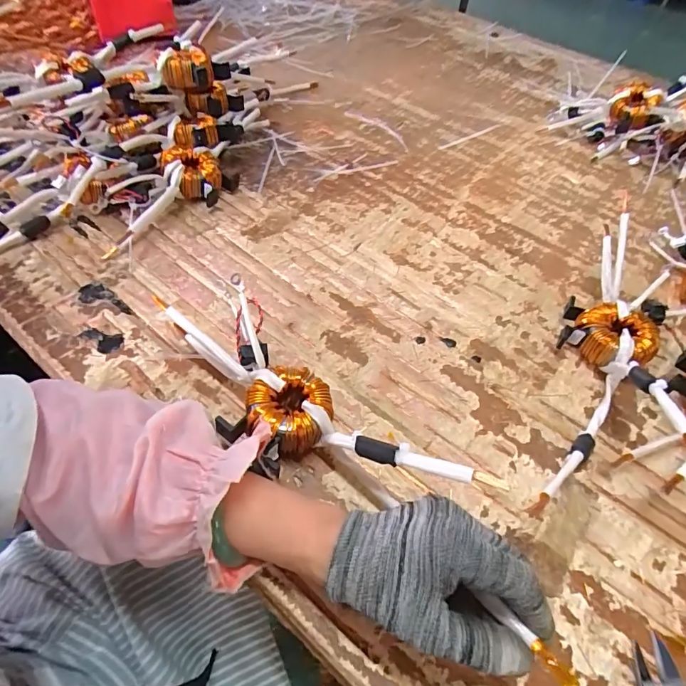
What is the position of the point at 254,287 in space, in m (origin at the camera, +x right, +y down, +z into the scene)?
(-0.097, -0.060, 0.465)

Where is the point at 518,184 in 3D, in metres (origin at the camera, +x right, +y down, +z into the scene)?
(0.253, -0.228, 0.612)

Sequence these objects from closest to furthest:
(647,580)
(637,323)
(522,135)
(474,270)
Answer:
1. (647,580)
2. (637,323)
3. (474,270)
4. (522,135)

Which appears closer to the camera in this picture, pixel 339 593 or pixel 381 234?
pixel 339 593

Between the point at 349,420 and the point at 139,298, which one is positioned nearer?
the point at 349,420

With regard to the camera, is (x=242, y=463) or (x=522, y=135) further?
(x=522, y=135)

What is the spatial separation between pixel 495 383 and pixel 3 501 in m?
0.385

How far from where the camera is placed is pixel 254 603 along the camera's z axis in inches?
17.08

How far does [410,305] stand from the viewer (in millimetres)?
465

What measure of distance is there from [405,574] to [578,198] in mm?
583

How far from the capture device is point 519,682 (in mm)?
274

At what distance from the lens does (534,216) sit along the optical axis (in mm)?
576

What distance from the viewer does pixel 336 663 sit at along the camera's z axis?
27.3cm

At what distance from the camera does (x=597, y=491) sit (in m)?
0.357

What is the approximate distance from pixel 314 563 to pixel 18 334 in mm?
355

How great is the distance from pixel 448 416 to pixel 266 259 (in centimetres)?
26.5

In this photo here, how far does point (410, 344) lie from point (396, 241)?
0.505 feet

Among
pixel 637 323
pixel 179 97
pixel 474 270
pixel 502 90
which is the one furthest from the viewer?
pixel 502 90

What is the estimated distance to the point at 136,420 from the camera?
29.5 cm

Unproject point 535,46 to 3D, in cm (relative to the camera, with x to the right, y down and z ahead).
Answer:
(40.5, -62.4, 89.4)

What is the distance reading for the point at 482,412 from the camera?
0.392 meters

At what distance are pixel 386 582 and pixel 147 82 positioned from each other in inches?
24.07

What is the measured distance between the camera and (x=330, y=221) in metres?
0.532
